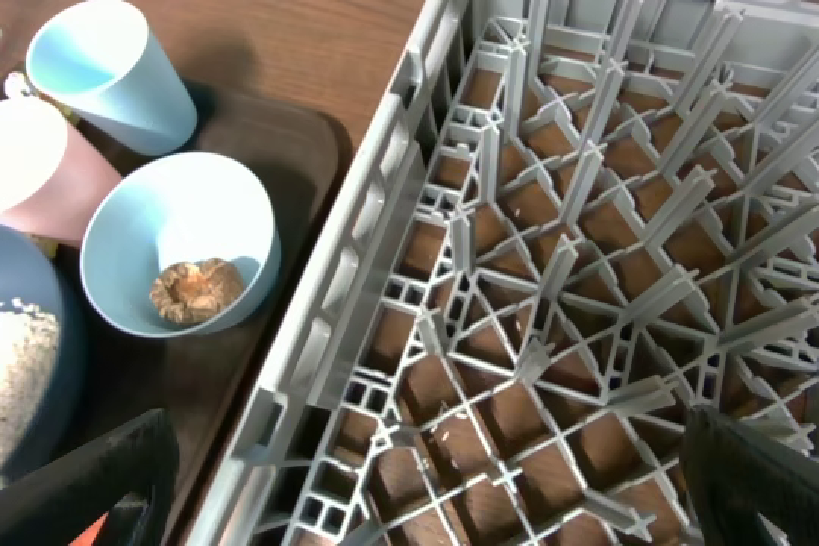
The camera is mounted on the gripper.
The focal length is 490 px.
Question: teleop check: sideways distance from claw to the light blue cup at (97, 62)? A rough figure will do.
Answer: Left by 9 inches

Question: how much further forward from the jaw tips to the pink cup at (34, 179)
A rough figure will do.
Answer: Approximately 8 inches

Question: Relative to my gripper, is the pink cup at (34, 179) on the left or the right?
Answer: Left

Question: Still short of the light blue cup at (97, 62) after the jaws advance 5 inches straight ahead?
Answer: Yes

